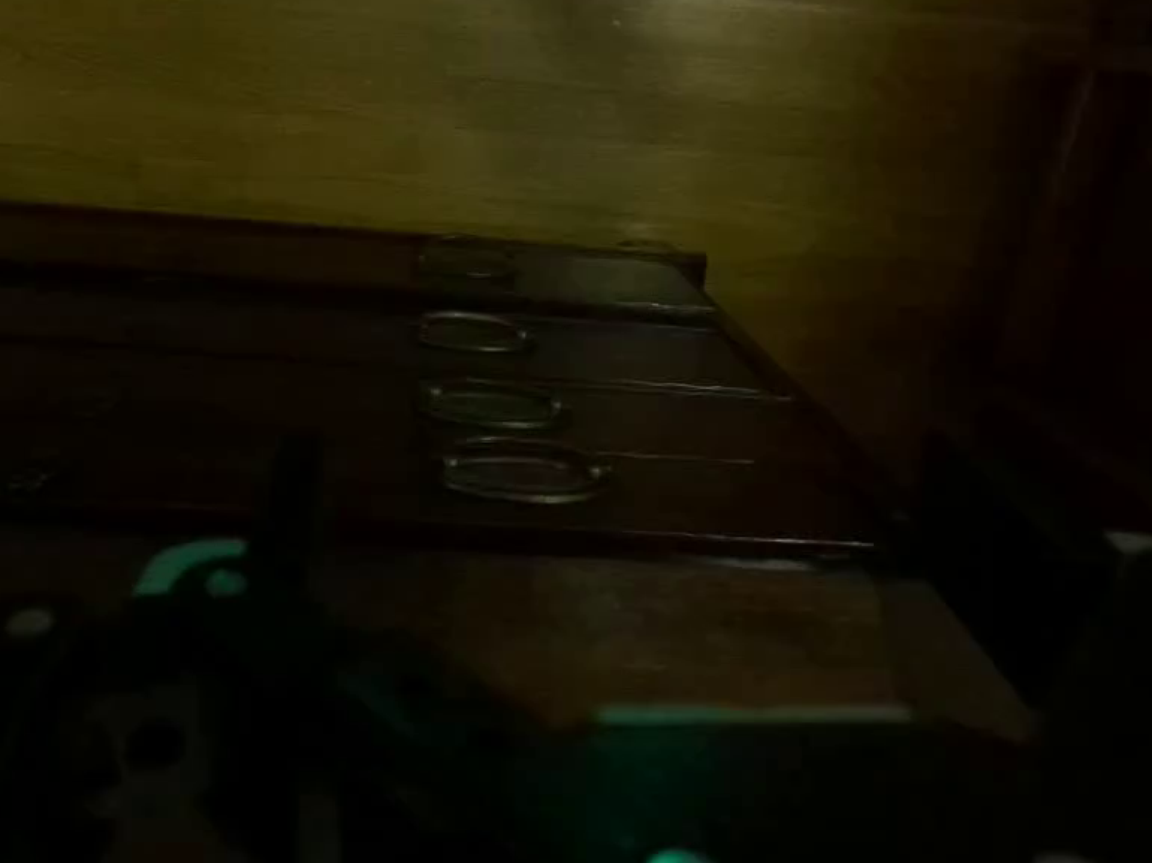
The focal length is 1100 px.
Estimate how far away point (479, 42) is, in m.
1.25
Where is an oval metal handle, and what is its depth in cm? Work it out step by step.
Location: (495, 467)
Edges: (440, 463), (608, 478)
Size in the image = √((608 − 440)² + (478 − 463)²) = 169 px
Real size ≈ 9.8 cm
Depth = focal length × real size ÷ size in the image = 1100 × 9.8 ÷ 169 = 63.8 cm
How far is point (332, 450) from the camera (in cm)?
65.6
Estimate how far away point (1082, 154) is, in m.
1.25
